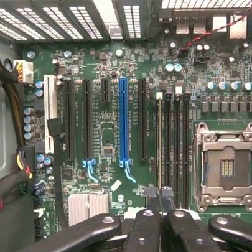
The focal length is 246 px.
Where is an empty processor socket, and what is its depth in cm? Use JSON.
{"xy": [225, 165], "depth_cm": 27.7}
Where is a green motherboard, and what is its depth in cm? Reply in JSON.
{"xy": [105, 147], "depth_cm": 28.1}
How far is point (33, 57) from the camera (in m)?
0.277
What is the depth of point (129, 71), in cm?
27.7
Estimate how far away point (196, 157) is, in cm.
27.7
